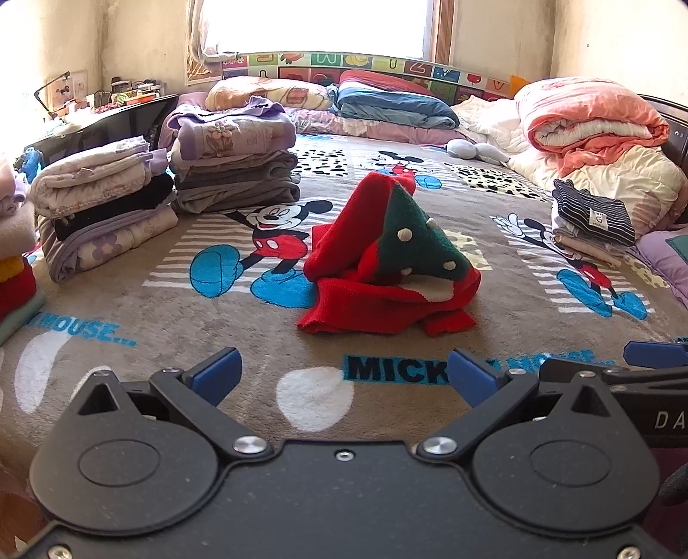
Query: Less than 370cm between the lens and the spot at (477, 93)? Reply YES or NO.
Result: YES
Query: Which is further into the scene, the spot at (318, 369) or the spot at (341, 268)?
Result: the spot at (341, 268)
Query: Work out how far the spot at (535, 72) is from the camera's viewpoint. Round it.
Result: ~145cm
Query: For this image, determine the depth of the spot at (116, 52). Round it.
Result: ~129cm
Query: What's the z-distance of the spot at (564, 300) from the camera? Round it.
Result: ~41cm
